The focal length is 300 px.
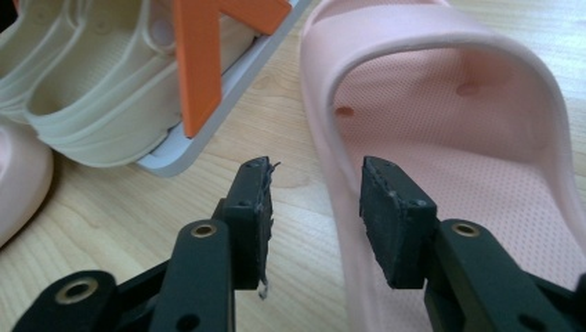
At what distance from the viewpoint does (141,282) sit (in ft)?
0.213

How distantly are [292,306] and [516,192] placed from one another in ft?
0.390

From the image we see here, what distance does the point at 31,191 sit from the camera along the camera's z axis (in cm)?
22.0

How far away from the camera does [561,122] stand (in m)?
0.135

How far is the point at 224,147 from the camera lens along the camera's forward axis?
213 mm

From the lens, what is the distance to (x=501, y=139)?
15.1 centimetres

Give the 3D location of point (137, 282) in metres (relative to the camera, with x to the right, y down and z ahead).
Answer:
(-0.034, 0.025, 0.065)

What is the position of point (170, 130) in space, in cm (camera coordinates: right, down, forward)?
(-9.0, -2.6, 22.1)

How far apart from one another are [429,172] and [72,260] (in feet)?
0.758

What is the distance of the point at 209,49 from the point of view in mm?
195

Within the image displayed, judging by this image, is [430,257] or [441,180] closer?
[430,257]

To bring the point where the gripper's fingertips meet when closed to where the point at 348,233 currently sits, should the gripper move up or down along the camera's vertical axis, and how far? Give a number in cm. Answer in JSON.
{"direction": "down", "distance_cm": 2.8}

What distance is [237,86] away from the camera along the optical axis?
229 mm

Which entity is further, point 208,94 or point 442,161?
point 208,94

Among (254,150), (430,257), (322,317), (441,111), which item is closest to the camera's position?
(430,257)

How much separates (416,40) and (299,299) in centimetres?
12.6

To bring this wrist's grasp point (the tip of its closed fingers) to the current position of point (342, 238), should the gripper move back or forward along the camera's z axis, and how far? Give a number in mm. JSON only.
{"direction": "forward", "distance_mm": 43}

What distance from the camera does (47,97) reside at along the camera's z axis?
205 mm

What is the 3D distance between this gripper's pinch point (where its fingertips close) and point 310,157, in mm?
77

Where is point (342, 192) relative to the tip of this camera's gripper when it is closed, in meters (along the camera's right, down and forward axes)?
(0.018, 0.008, 0.052)

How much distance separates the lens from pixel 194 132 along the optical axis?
206 mm

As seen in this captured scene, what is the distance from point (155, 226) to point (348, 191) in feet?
0.416

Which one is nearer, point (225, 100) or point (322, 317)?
point (322, 317)

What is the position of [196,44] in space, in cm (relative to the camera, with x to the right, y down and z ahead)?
(-5.9, -7.5, 18.6)

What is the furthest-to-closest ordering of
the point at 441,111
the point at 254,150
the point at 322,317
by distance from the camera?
the point at 254,150 → the point at 441,111 → the point at 322,317

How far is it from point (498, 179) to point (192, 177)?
18.0cm

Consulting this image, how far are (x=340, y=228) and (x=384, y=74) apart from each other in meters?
0.102
